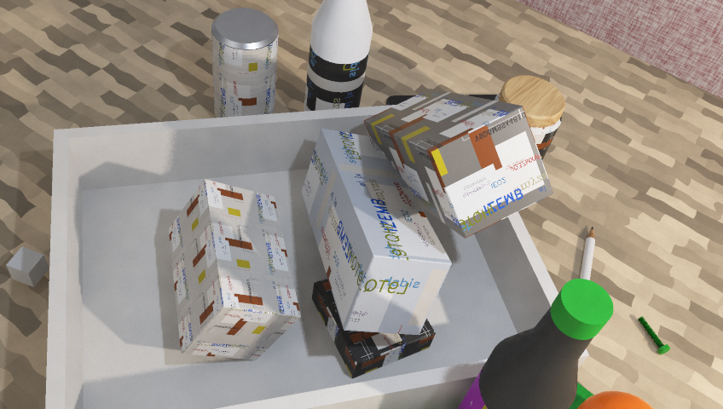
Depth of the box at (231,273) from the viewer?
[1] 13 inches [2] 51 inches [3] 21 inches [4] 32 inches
3

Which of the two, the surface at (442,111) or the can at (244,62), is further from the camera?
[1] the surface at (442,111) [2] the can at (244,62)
2

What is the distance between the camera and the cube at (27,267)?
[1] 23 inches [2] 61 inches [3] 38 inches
1

